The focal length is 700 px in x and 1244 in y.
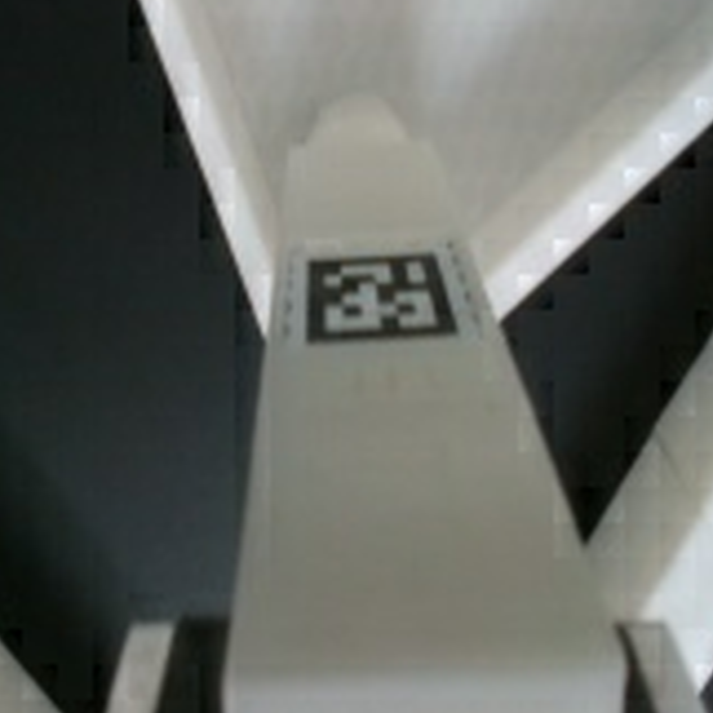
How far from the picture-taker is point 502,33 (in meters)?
0.177

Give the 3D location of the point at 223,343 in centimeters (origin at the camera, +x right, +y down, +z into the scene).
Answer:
(-3.7, -0.2, 19.4)

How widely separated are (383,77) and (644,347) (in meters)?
0.083

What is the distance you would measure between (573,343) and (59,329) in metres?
0.142

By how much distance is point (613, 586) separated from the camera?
0.188m

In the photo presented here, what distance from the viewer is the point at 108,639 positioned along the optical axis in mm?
211

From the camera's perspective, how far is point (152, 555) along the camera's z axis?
0.675 ft

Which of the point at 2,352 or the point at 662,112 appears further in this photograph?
the point at 2,352

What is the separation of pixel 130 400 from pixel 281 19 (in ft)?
0.242

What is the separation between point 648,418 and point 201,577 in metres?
0.130

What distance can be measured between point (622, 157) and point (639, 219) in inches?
0.80

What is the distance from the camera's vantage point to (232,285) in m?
0.191

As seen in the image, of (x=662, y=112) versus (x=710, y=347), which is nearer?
(x=662, y=112)

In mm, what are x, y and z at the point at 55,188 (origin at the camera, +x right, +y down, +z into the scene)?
(-81, -25, 186)

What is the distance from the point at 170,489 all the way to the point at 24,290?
5.0cm

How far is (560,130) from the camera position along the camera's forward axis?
0.594 feet

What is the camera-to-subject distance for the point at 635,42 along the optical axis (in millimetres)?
177

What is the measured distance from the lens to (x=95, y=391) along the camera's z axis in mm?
197

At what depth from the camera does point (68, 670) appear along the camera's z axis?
213mm

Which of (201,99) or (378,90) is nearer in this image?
(201,99)

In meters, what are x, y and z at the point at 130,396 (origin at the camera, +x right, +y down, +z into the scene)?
(-0.064, 0.006, 0.197)
